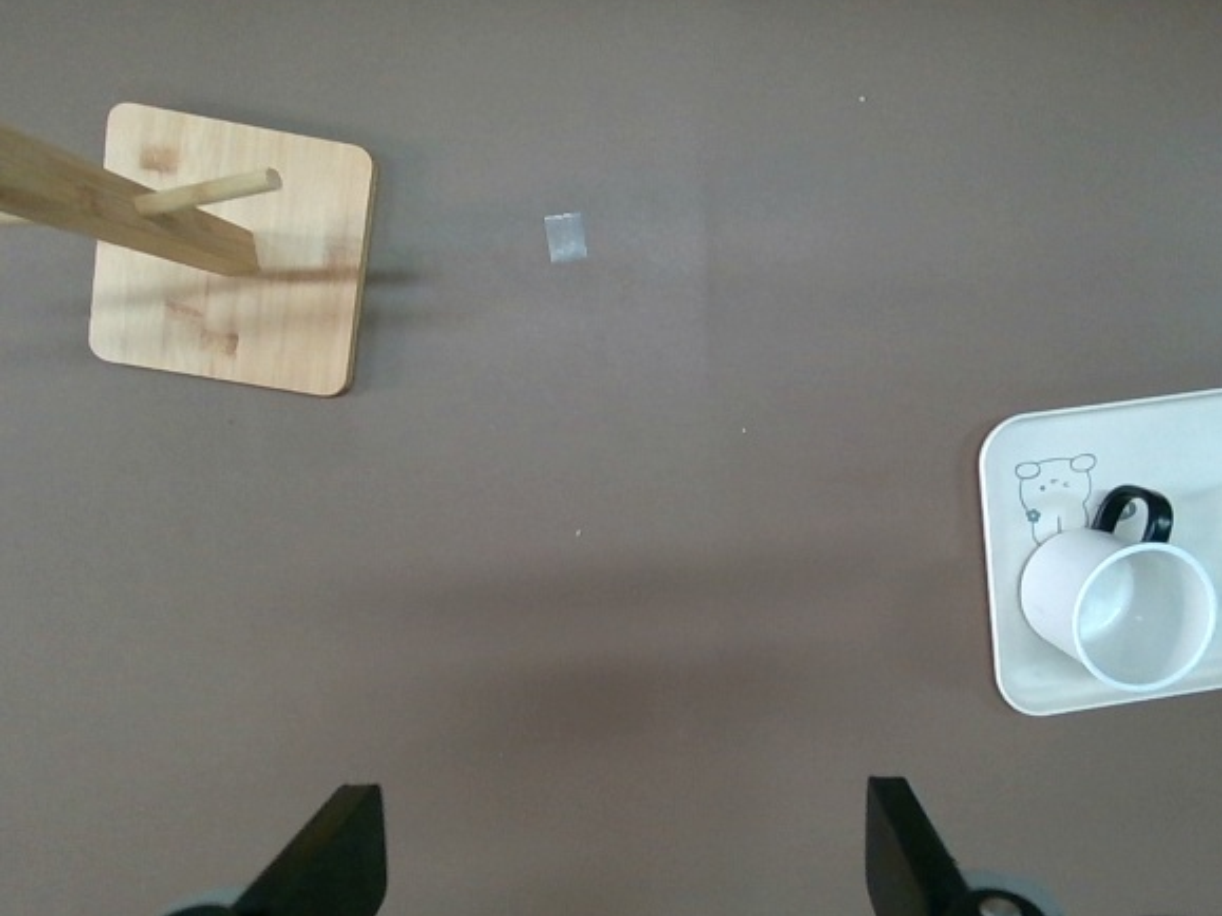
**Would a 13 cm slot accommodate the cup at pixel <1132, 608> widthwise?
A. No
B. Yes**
B. Yes

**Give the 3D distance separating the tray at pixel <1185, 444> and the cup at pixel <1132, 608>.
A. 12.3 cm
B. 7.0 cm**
A. 12.3 cm

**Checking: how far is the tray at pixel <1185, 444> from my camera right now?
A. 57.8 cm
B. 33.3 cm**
A. 57.8 cm

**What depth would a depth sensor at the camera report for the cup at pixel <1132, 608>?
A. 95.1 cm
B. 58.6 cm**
B. 58.6 cm

